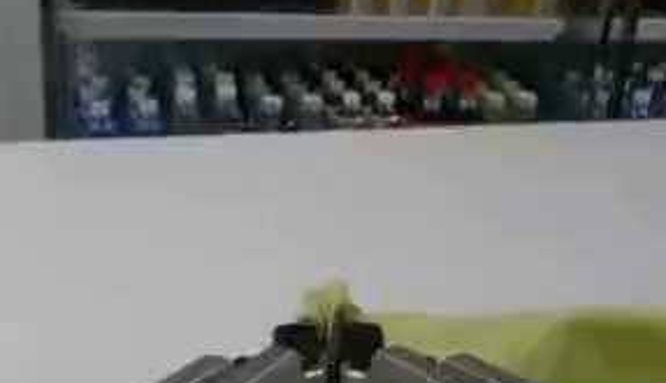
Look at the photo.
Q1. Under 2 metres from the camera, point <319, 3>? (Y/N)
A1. Y.

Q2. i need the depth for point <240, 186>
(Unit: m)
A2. Close to 0.464 metres.

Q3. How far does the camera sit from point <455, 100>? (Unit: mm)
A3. Maybe 1435 millimetres.

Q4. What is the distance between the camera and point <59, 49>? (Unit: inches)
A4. It's roughly 42.1 inches from the lens.

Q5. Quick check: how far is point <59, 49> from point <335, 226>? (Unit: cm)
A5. It comes to 78.7 centimetres.

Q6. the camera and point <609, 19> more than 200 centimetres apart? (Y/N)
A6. N.

